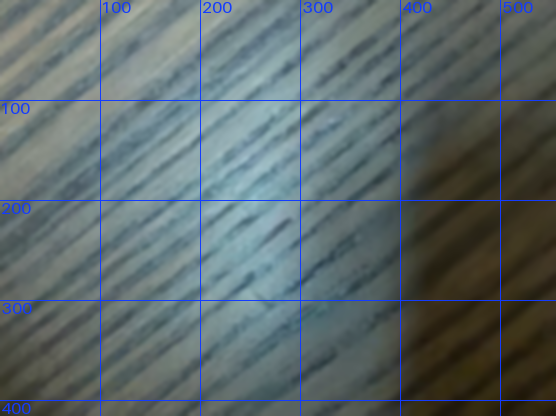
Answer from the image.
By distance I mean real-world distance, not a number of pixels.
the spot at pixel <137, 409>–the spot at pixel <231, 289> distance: 21mm
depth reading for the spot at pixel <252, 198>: 118mm
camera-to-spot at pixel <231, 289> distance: 118mm
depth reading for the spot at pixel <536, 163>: 113mm
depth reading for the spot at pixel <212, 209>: 119mm
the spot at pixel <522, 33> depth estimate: 113mm
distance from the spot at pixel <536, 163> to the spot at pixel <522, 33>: 17mm
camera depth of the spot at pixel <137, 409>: 120mm
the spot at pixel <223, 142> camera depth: 119mm
